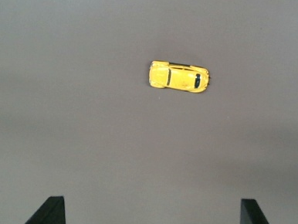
In the gripper's frame of reference, is the car at (179,76) up or down from the jaws' axis, and how much? No need to be exact.

up by 5 cm

How far in the gripper's pointing direction does the car at (179,76) lie beyond the fingertips? No need to be exact.

approx. 36 cm

Is the target, the car at (179,76), left or right of where the fingers are?

right

